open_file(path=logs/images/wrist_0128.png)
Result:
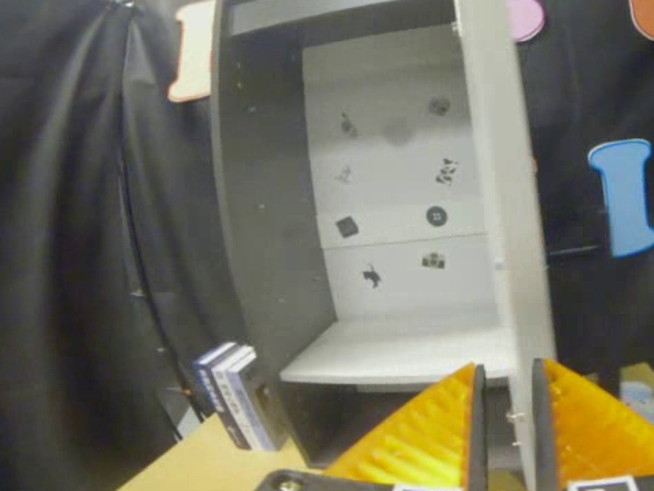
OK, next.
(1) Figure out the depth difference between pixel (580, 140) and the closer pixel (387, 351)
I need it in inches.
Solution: 4.7 inches
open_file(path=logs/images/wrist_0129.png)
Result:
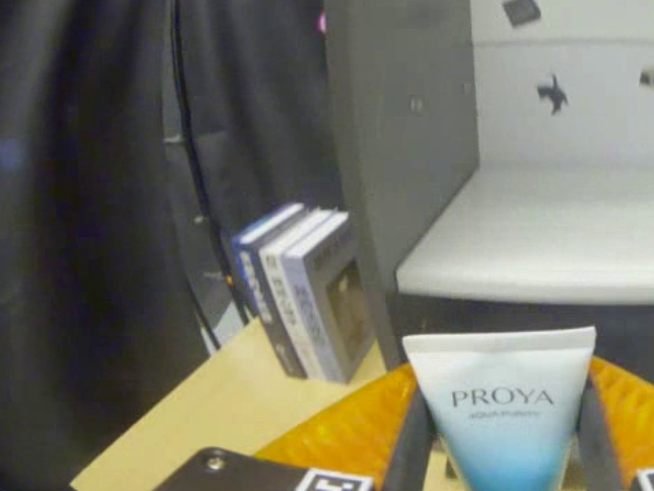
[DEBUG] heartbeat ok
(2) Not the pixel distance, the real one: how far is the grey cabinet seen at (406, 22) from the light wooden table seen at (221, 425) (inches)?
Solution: 23.2 inches
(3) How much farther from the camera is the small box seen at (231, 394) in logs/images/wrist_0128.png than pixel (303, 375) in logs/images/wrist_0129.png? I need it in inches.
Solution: 8.6 inches
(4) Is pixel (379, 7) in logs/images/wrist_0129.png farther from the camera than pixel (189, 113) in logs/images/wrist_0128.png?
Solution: Nope
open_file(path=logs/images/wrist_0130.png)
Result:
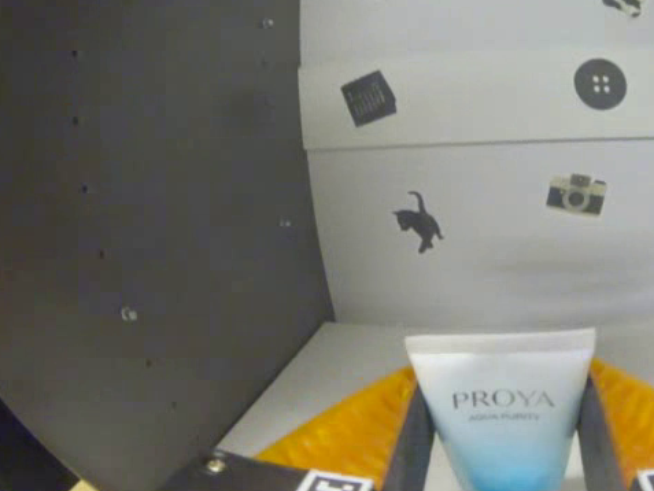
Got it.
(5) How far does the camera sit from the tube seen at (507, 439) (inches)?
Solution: 4.5 inches
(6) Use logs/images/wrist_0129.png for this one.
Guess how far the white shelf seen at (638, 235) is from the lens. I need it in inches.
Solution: 10.1 inches
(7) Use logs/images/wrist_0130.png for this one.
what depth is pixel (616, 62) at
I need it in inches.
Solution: 9.6 inches
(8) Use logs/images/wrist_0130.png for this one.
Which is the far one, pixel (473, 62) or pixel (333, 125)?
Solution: Pixel (333, 125)
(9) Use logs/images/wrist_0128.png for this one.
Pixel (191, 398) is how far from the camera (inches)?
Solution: 47.0 inches
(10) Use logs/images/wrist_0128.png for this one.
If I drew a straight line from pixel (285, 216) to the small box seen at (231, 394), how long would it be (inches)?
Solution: 16.6 inches
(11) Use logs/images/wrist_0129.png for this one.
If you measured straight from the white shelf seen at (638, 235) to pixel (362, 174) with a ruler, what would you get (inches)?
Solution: 7.7 inches
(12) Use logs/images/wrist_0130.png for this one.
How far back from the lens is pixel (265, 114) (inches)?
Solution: 12.0 inches
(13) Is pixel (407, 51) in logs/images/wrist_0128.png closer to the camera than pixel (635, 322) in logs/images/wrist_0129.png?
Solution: Nope
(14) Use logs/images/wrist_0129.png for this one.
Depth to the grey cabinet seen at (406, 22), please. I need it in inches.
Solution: 11.1 inches
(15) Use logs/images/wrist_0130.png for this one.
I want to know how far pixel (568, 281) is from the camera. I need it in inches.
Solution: 12.4 inches
